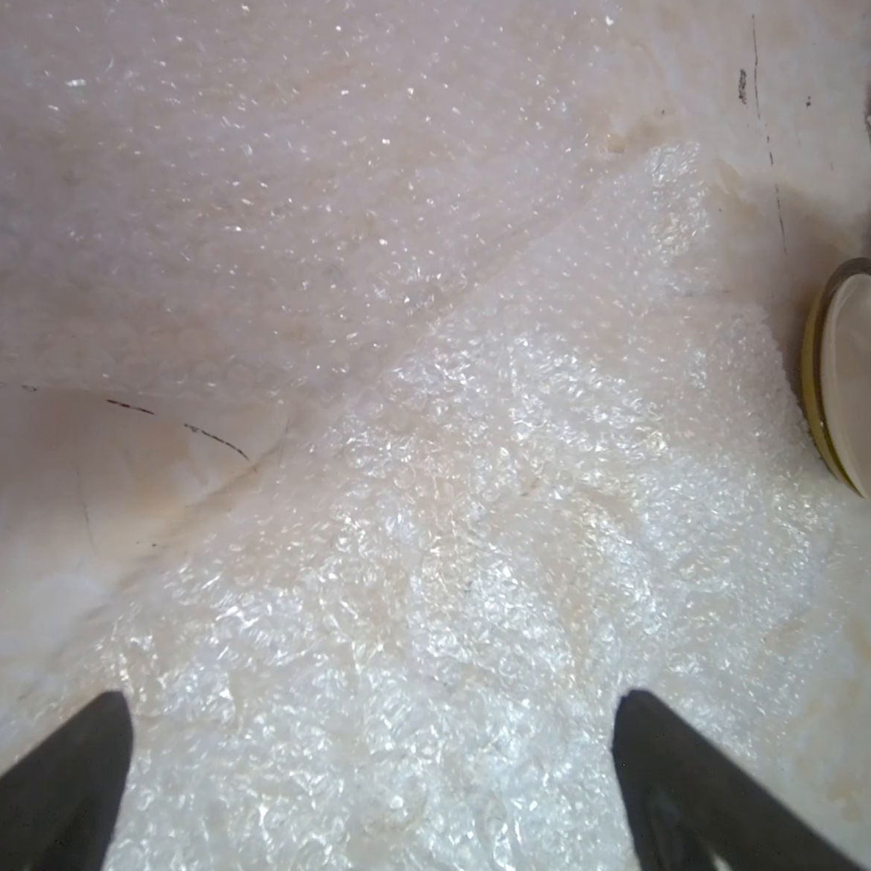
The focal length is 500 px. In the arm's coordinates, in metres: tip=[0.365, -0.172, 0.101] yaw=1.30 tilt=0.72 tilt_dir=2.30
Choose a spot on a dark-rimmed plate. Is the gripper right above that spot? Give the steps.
Dark-rimmed plate: pixel (861, 401)
Spot straight below the gripper: (263, 621)
Error right in the picture ~ 0.413 m
Error up in the picture ~ 0.102 m
Picture right, in the arm's axes = (cos(yaw), sin(yaw)) = (cos(1.30), sin(1.30)) = (0.267, 0.964)
Picture up, in the arm's axes = (-sin(yaw), cos(yaw)) = (-0.964, 0.267)
Move = error right * picture right + error up * picture up = 0.413 * (0.267, 0.964) + 0.102 * (-0.964, 0.267) = (0.012, 0.425) m
Goal = tip + move = (0.365, -0.172) + (0.012, 0.425) = (0.377, 0.253) m
Length of the move = sqrt(0.012**2 + 0.425**2) = 0.425 m
Lined up (within 0.02 m)? 0.425 >= 0.02, so no
